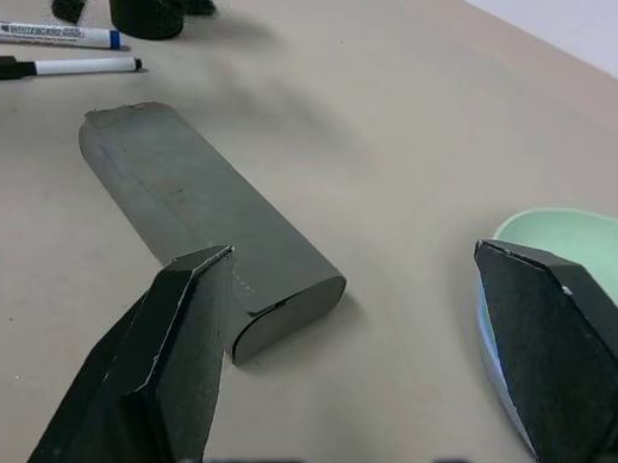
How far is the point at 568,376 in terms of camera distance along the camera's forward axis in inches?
2.78

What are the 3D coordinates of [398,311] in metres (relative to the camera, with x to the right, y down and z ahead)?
(0.042, 0.037, 0.223)

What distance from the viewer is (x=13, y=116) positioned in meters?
0.262

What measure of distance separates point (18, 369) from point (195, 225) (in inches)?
3.14

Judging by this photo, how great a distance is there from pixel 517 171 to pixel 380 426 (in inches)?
9.93

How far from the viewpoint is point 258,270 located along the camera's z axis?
0.594 feet

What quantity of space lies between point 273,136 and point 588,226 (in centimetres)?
19.4

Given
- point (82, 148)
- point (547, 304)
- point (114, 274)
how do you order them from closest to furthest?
1. point (547, 304)
2. point (114, 274)
3. point (82, 148)

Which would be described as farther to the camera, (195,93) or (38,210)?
(195,93)

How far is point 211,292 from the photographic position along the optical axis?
0.279ft

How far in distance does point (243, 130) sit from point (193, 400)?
249mm

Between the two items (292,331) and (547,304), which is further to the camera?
(292,331)

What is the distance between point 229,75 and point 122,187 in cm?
18.0

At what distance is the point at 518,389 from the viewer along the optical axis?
0.084 meters

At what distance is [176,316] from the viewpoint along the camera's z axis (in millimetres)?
70

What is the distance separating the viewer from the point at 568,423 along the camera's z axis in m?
0.070

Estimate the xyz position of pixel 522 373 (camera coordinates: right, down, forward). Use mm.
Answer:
(37, 25, 83)

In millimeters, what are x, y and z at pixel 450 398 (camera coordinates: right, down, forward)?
(58, 68, 196)

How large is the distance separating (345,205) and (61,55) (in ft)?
0.764

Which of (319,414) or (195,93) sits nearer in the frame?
(319,414)

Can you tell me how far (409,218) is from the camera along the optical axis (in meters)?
0.278

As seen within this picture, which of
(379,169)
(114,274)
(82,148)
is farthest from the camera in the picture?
(379,169)

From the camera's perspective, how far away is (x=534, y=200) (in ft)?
1.085
